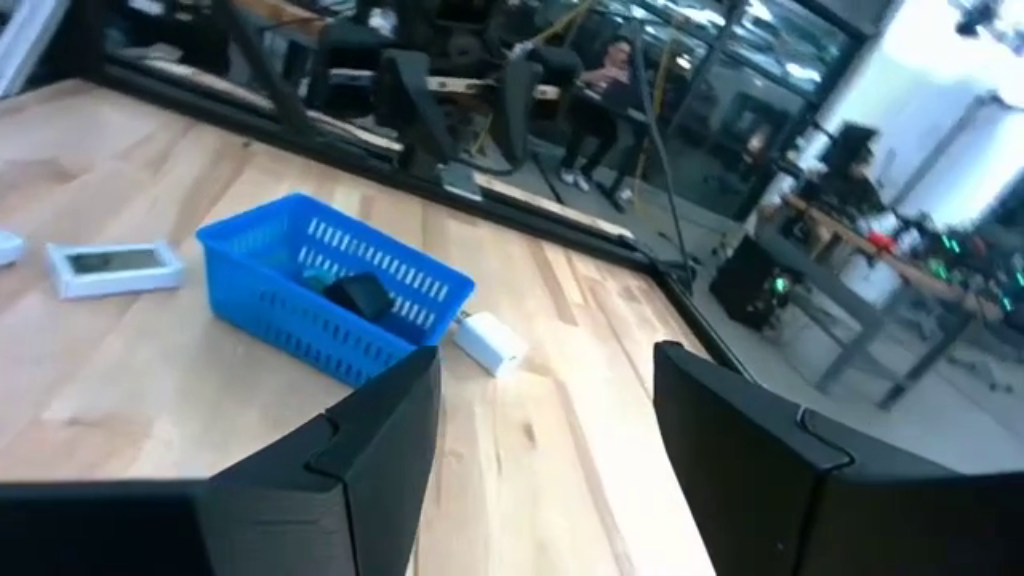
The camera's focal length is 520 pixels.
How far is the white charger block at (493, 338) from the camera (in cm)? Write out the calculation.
Actual size ≈ 3.6 cm
Endpoints: (476, 359), (505, 325)
Apparent size = √((505 − 476)² + (359 − 325)²) = 45 px
Distance = focal length × actual size / apparent size = 520 × 3.6 / 45 = 41.6 cm
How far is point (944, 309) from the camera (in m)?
2.970
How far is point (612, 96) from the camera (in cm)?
395.5
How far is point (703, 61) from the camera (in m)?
4.610
